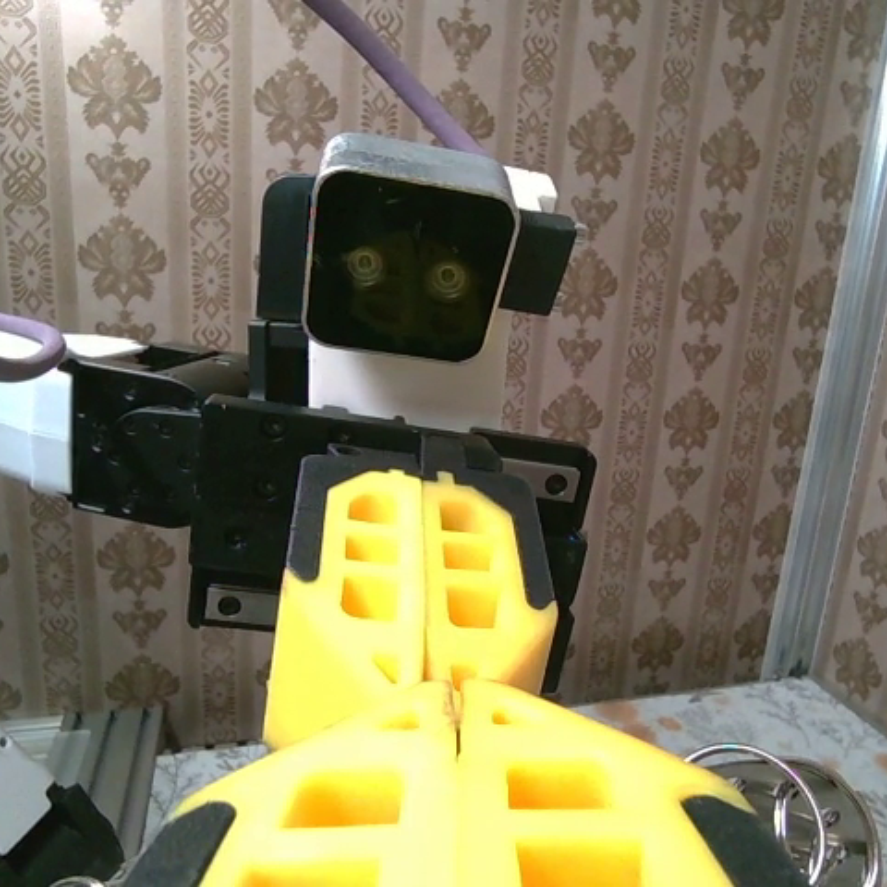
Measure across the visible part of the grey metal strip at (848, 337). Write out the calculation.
Physical size ≈ 5.3 cm
Edges: (829, 333), (879, 344)
Apparent size = √((879 − 829)² + (344 − 333)²) = 51 px
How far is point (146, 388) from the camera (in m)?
0.257
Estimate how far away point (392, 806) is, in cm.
7.3
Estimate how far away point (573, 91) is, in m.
0.661
